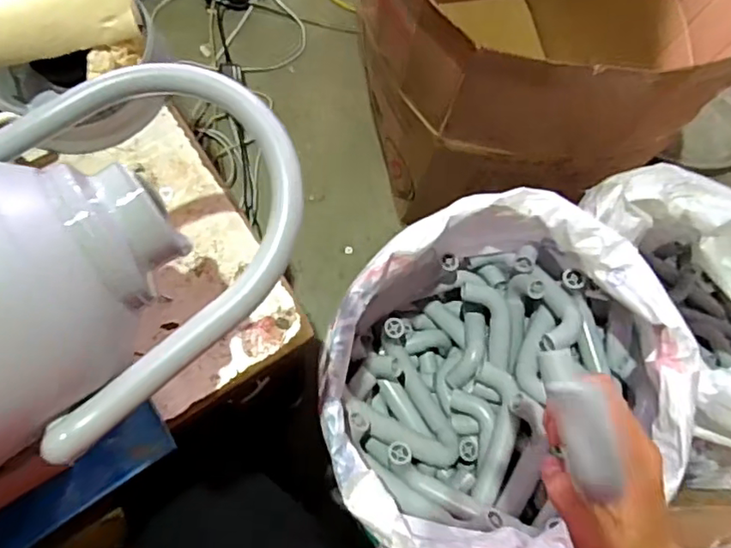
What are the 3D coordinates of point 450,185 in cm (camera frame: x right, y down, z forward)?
(15.2, -16.6, 107.4)

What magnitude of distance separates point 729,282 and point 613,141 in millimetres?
249

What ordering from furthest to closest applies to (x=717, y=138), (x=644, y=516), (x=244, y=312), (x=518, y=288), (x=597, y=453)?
1. (x=717, y=138)
2. (x=518, y=288)
3. (x=644, y=516)
4. (x=244, y=312)
5. (x=597, y=453)

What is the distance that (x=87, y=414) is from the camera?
312 mm

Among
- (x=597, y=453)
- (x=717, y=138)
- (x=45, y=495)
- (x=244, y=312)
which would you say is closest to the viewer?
(x=597, y=453)

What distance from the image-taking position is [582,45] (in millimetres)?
1283

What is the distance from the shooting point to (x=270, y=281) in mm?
333

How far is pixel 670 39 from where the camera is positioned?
1090mm

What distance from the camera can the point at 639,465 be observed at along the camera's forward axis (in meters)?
0.364

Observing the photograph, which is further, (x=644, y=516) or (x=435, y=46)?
(x=435, y=46)

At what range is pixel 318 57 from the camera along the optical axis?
4.414ft

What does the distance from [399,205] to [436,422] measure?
62.4 cm

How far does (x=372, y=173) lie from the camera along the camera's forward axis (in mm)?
1264

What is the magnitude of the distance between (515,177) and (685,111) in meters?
0.272

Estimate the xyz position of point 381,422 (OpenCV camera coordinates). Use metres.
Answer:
(0.016, 0.175, 0.742)

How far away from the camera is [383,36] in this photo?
909 mm

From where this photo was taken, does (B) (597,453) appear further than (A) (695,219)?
No

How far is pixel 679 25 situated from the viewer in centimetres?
106.5

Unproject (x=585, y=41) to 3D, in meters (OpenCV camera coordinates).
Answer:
(0.477, -0.513, 1.272)

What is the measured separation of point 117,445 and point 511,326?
0.511 m

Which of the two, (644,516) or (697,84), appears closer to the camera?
(644,516)

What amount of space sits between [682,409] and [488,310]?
0.852 feet
